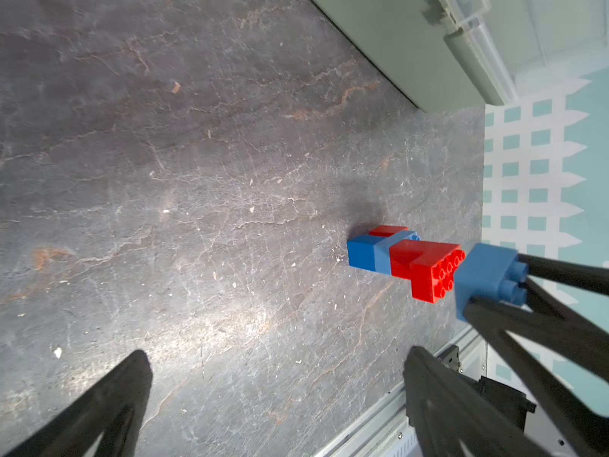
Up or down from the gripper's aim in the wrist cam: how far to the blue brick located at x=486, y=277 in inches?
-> 0.1 inches up.
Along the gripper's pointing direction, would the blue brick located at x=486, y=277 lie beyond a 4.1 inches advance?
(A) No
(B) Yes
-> A
